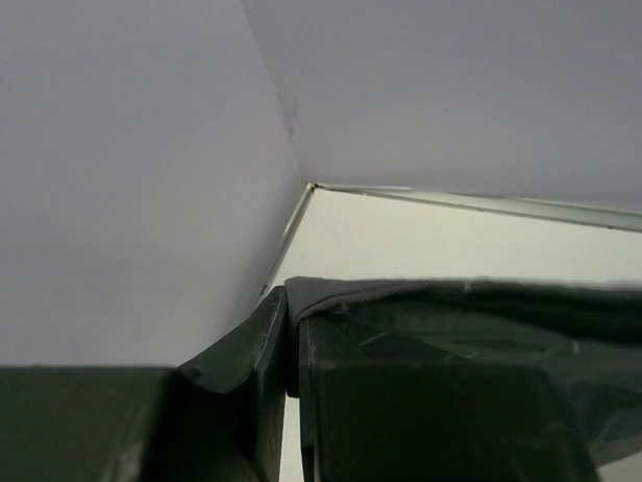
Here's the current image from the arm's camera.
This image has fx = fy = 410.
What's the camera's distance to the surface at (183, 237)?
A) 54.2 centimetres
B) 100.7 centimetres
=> A
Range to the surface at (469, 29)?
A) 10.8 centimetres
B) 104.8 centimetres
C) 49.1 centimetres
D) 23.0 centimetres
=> C
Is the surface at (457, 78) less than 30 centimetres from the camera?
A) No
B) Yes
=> A
